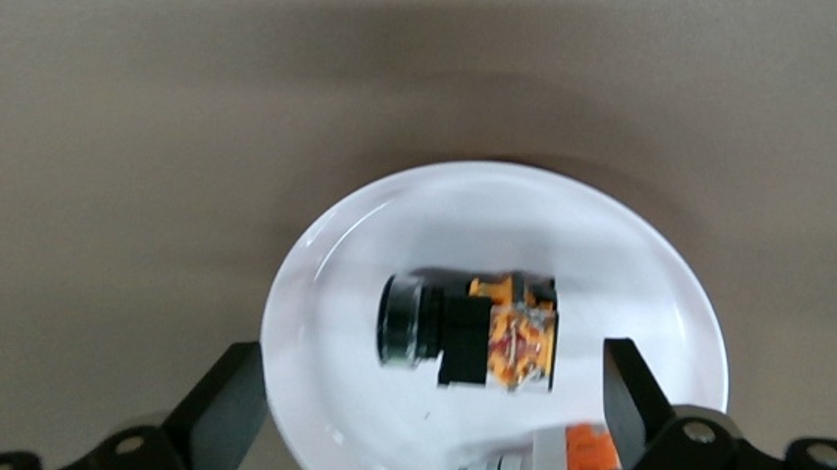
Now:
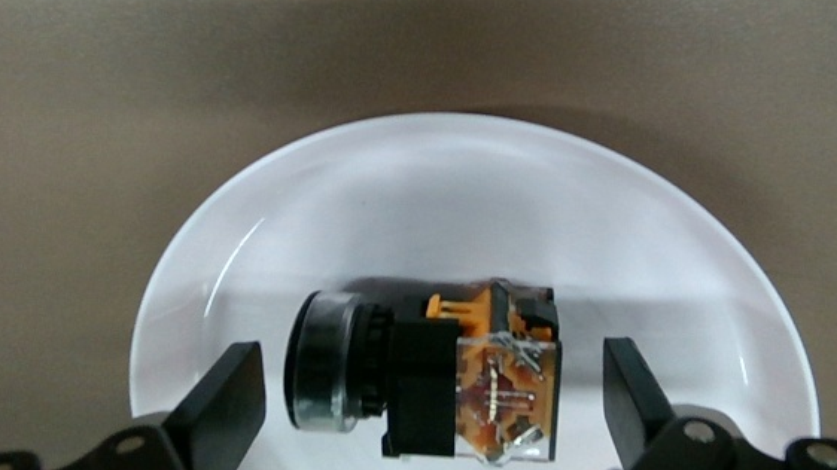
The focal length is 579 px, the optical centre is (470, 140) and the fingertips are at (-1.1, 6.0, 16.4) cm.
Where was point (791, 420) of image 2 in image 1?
[711, 370]
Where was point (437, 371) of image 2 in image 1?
[476, 329]
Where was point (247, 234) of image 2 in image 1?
[346, 232]
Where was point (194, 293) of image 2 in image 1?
[308, 270]
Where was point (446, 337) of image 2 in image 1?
[482, 308]
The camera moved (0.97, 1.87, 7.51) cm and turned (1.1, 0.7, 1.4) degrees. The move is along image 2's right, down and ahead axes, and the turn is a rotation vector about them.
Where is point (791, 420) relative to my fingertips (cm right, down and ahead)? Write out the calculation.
Match in image 1: (711, 370)
Lens distortion: small
Without the rotation = (711, 370) rotated by (-1.1, -0.7, -1.4) degrees = (710, 376)
Disparity in x = 710 - 791 = -81 px
Pixels from centre = 710 - 470 = 240 px
Depth = (focal length * move right - pixels from centre * move ahead) / disparity = (579 * 0.97 - 240 * 7.51) / (-81) = (561.63 - 1802.4) / (-81) = -1240.77 / (-81) = 15.3 cm
Right of the camera ≈ 8.6 cm
Down from the camera ≈ 7.5 cm
Offset = (right, down, depth) - fingertips = (8.6, 7.5, 15.3) - (-1.1, 6.0, 16.4) = (9.7, 1.5, -1.1) cm
Would closing now pinch that exact spot? no
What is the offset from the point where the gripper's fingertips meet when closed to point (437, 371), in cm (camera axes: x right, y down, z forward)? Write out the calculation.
Match in image 1: (476, 329)
Lens distortion: small
Without the rotation = (476, 329) rotated by (-1.1, -0.7, -1.4) degrees = (474, 341)
Disparity in x = 474 - 437 = 37 px
Pixels from centre = 474 - 470 = 4 px
Depth = (focal length * move right - pixels from centre * move ahead) / disparity = (579 * 0.97 - 4 * 7.51) / 37 = (561.63 - 30.04) / 37 = 531.59 / 37 = 14.4 cm
Right of the camera = (x - centre x) * depth / focal length = (437 - 470) * 14.4 / 579 = -0.8 cm
Down from the camera = (y - centre y) * depth / focal length = (371 - 140) * 14.4 / 579 = 5.7 cm
Offset = (right, down, depth) - fingertips = (-0.8, 5.7, 14.4) - (-1.1, 6.0, 16.4) = (0.3, -0.3, -2.0) cm
Would closing now pinch that exact spot? yes
